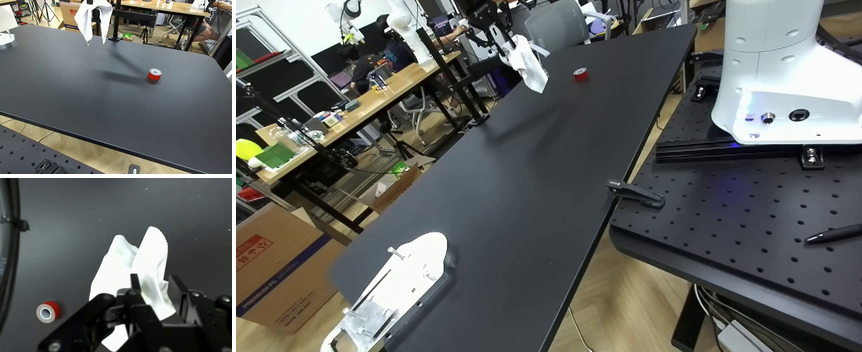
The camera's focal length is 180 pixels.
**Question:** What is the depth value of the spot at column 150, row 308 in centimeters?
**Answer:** 10.1 cm

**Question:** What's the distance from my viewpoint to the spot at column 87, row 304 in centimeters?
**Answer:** 11.2 cm

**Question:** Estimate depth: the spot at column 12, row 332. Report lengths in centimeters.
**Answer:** 51.8 cm

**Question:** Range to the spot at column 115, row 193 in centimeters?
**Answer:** 39.5 cm

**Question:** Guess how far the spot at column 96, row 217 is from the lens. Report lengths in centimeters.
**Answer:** 41.2 cm

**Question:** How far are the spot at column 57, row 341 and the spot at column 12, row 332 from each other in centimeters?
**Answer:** 53.5 cm

